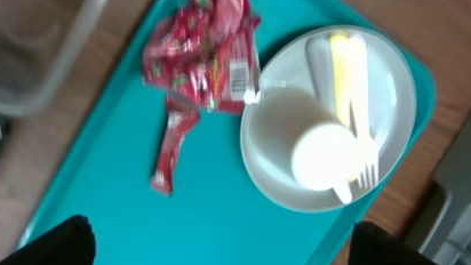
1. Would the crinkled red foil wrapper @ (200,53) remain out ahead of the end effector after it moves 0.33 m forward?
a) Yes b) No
b
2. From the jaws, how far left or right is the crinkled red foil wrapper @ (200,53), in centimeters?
Left by 1.7 cm.
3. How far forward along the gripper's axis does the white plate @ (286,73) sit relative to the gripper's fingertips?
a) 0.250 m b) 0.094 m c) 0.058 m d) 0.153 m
a
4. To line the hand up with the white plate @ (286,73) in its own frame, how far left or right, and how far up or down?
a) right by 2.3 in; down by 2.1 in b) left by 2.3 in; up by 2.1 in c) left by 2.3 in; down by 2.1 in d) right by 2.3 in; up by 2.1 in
a
